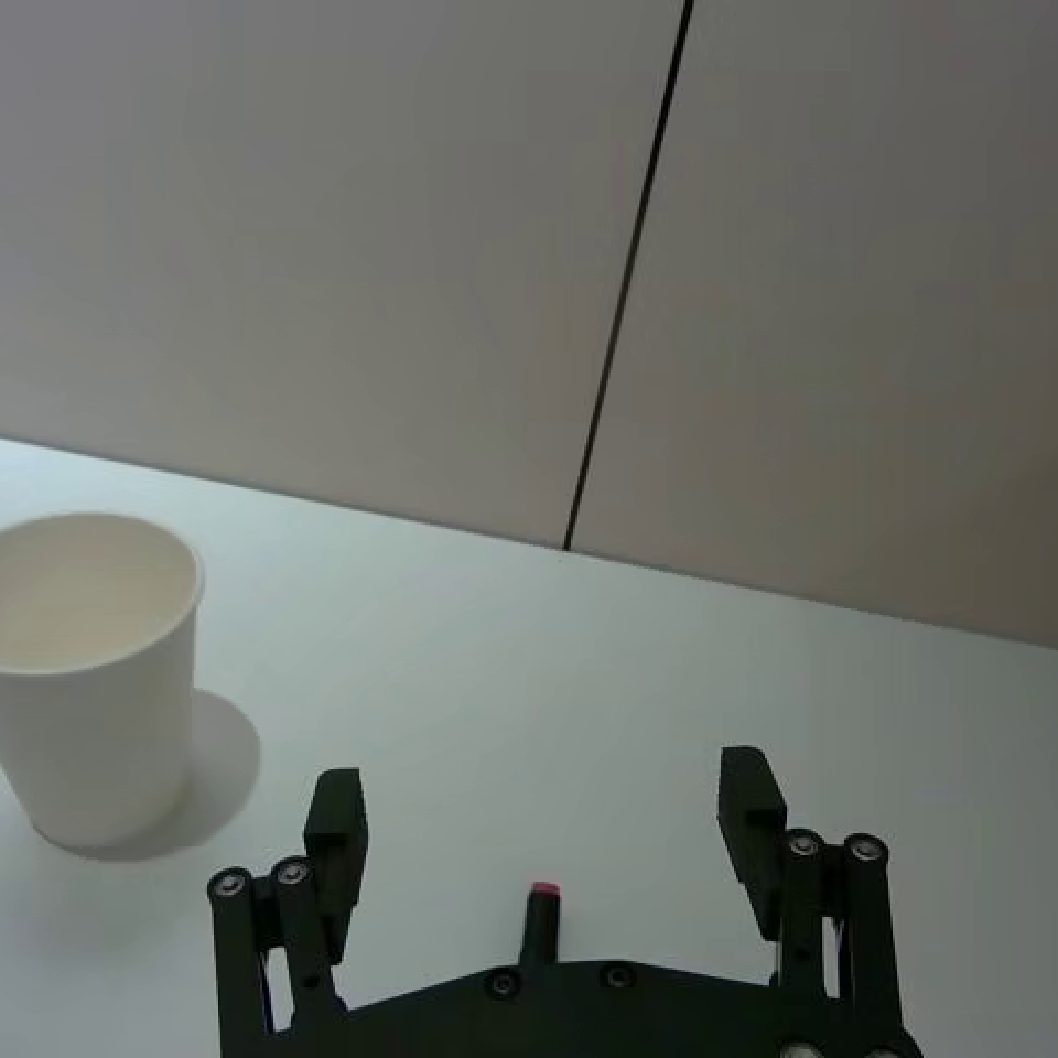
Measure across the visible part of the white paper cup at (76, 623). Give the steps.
Physical span: about 13.0 cm
Edge pixels: (22, 526), (177, 800)
Span in pixels = sqrt((177 - 22)^2 + (800 - 526)^2) = 315 px
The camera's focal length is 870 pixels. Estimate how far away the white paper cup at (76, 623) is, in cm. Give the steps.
Depth = focal length * physical span / span in pixels = 870 * 13.0 / 315 = 35.9 cm
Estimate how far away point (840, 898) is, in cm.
14.3
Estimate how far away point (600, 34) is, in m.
0.39
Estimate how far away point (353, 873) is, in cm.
15.2
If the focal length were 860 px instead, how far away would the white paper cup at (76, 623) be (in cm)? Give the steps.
Depth = focal length * physical span / span in pixels = 860 * 13.0 / 315 = 35.5 cm
